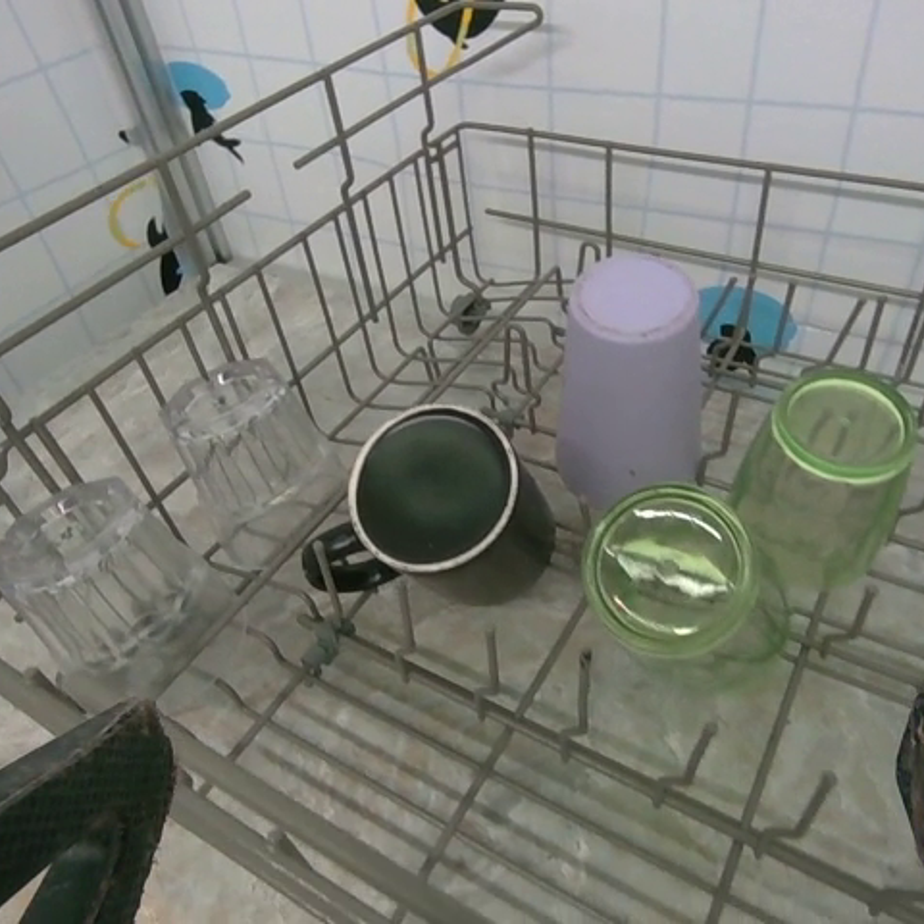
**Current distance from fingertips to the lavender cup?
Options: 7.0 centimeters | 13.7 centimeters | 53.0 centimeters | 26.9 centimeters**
26.9 centimeters

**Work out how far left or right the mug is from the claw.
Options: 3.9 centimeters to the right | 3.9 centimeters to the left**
3.9 centimeters to the left

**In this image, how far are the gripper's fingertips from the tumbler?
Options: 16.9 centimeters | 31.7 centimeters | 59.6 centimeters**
16.9 centimeters

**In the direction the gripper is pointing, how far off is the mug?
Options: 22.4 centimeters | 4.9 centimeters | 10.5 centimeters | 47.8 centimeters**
22.4 centimeters

